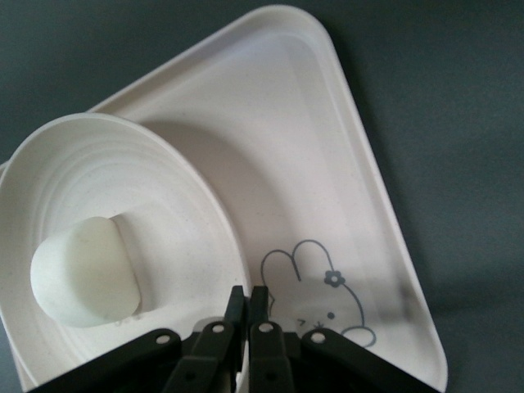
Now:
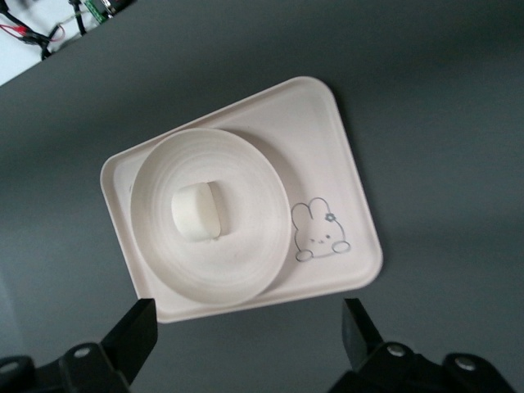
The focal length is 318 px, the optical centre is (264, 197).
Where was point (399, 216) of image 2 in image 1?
[478, 278]
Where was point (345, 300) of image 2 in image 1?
on the gripper
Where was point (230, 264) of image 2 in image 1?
hidden
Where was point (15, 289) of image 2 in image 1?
out of view
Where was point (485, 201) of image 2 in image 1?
out of view
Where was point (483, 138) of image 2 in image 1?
out of view
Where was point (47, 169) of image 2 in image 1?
out of view
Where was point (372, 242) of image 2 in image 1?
[423, 332]
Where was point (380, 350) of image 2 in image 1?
on the gripper
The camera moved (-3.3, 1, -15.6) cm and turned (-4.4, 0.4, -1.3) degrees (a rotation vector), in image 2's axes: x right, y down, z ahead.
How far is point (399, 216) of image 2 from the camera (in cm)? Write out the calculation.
Match in image 1: (478, 278)
Lens distortion: small
With the camera's turn undone = (478, 278) rotated by (4.4, -0.4, 1.3) degrees = (470, 257)
Parallax in x = 470 − 399 = 71 px
Pixels from centre = 470 − 264 = 206 px
Depth = (focal length × move right − pixels from centre × move ahead) / parallax = (318 × (-3.3) − 206 × (-15.6)) / 71 = (-1049.4 − (-3213.6)) / 71 = 2164.2 / 71 = 30.5 cm
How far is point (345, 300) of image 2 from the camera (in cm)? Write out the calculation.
Match in image 1: it moves with the camera, so can't triangulate
Depth by eye ≈ 14.5 cm
